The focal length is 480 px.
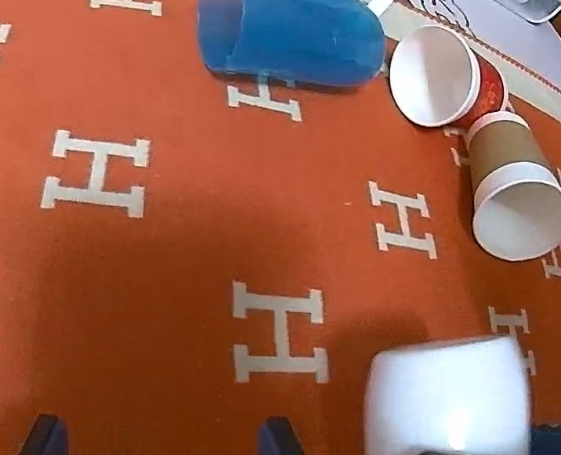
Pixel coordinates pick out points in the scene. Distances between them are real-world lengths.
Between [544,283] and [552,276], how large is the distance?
0.061 feet

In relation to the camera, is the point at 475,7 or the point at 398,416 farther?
the point at 475,7

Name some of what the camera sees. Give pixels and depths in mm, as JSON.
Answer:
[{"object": "brown paper cup", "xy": [514, 196], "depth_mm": 297}, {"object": "smooth white cup", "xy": [447, 402], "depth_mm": 148}, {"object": "red paper cup", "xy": [443, 74], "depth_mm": 315}, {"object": "translucent blue plastic tumbler", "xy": [291, 30], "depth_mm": 252}]

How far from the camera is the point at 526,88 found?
0.504m

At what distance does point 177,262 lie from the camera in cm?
21.0

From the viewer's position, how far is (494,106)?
0.333 metres

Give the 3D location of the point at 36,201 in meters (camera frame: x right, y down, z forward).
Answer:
(-0.106, -0.014, 0.194)

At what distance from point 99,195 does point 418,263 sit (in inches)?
7.15

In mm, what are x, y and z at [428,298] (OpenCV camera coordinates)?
(87, 38, 270)

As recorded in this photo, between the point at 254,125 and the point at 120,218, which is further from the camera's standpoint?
the point at 254,125

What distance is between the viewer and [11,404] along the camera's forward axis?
15.1 cm

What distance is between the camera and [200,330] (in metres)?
0.200

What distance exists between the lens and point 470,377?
0.153m

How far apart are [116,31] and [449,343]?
0.801 ft

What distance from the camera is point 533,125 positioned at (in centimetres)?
46.1

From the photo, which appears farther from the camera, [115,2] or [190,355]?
[115,2]

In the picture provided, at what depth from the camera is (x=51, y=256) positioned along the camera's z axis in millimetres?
186

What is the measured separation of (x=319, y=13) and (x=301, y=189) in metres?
0.103
